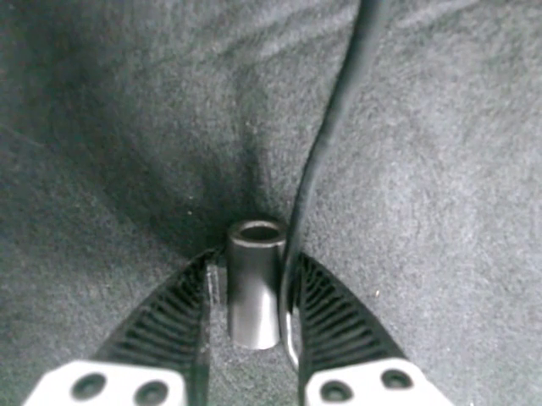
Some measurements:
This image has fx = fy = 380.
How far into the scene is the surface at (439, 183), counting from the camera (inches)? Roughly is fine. 7 inches
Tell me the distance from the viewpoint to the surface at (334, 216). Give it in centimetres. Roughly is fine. 18 centimetres
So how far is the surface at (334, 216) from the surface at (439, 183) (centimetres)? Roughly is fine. 5 centimetres
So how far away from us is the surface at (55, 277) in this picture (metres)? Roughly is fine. 0.18 metres
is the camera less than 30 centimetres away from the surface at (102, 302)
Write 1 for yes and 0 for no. 1
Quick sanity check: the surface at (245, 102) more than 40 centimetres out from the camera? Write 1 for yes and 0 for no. 0
